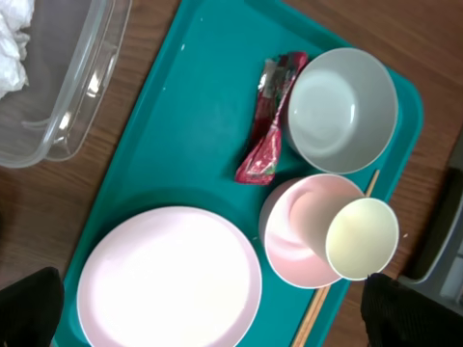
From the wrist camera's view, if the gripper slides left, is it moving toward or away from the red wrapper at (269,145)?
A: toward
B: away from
B
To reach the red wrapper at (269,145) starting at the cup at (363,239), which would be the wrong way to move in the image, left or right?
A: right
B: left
A
